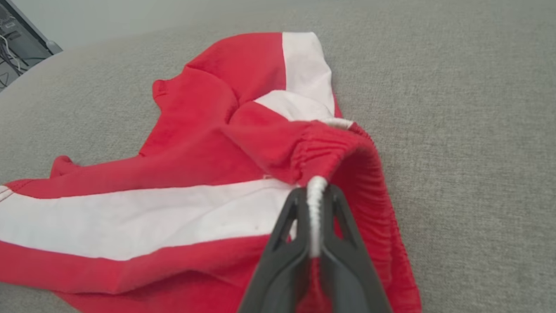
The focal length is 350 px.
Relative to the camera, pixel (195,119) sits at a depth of 232mm.
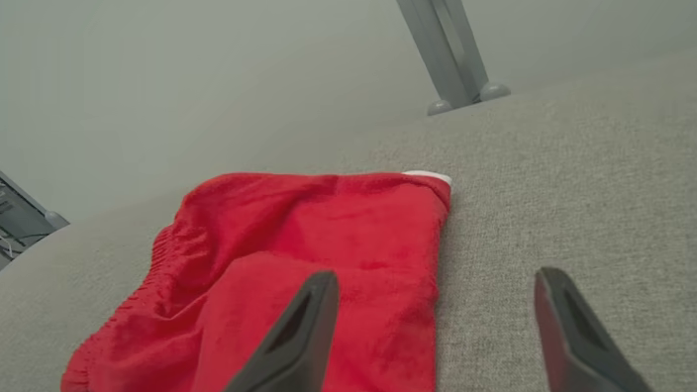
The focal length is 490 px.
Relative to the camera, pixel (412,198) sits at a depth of 232mm.
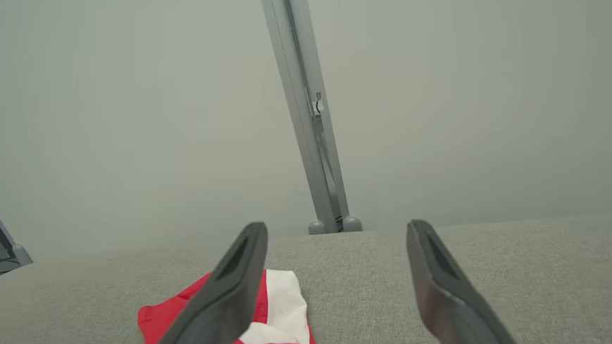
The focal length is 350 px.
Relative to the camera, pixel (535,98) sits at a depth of 525mm.
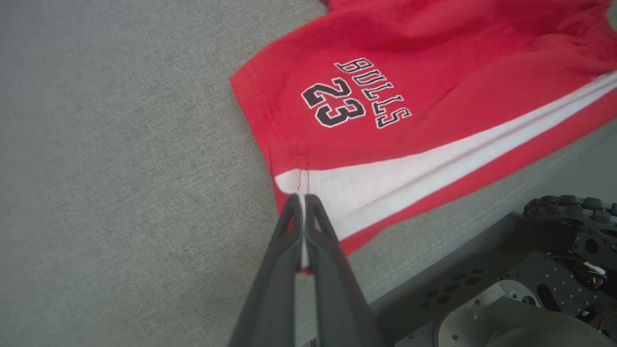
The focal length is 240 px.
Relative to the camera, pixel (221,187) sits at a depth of 156mm.
